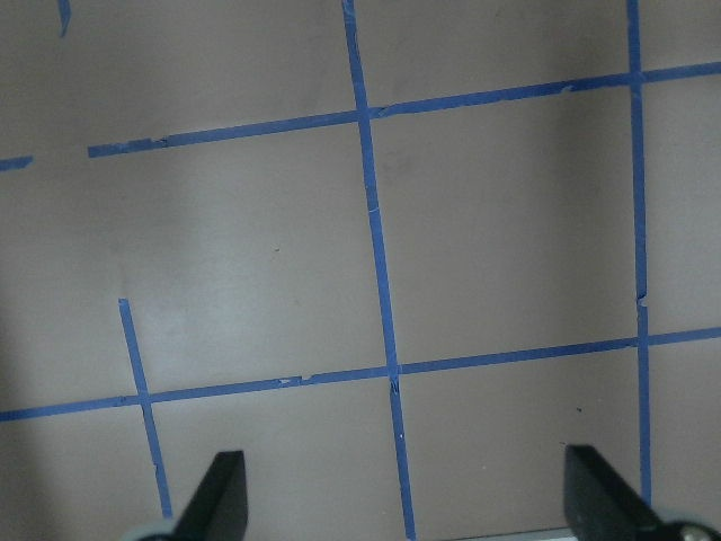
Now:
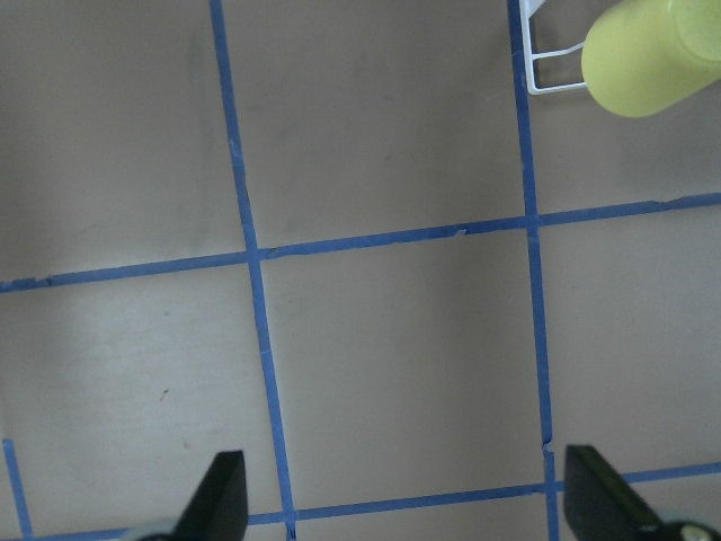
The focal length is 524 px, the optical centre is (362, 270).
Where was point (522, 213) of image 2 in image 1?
[626, 70]
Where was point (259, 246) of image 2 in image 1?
[369, 105]
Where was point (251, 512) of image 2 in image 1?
[357, 366]
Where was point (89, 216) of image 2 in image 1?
[206, 76]
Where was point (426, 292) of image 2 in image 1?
[530, 149]
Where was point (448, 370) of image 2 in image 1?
[549, 227]
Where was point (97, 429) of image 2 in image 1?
[211, 288]
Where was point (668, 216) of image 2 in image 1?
out of view
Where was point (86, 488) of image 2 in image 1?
[199, 345]
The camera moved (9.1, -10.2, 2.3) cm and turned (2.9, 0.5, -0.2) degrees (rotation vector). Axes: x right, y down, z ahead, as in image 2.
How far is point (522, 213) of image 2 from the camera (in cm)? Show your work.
Match in image 1: (626, 70)
Lens distortion: small
Corrected for the turn = (626, 70) rotated by (-2.9, -0.5, 0.2) degrees = (616, 102)
Parallax in y = 102 - 213 = -111 px
Pixels from centre = 102 - 270 = -168 px
Depth = (focal length * move down - pixels from centre * move ahead) / parallax = (524 * (-10.2) - (-168) * 2.3) / (-111) = (-5344.8 - (-386.4)) / (-111) = -4958.4 / (-111) = 44.7 cm
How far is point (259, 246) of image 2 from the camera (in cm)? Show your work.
Match in image 1: (369, 105)
Lens distortion: small
Corrected for the turn = (369, 105) rotated by (-2.9, -0.5, 0.2) degrees = (365, 134)
Parallax in y = 134 - 246 = -112 px
Pixels from centre = 134 - 270 = -136 px
Depth = (focal length * move down - pixels from centre * move ahead) / parallax = (524 * (-10.2) - (-136) * 2.3) / (-112) = (-5344.8 - (-312.8)) / (-112) = -5032 / (-112) = 44.9 cm
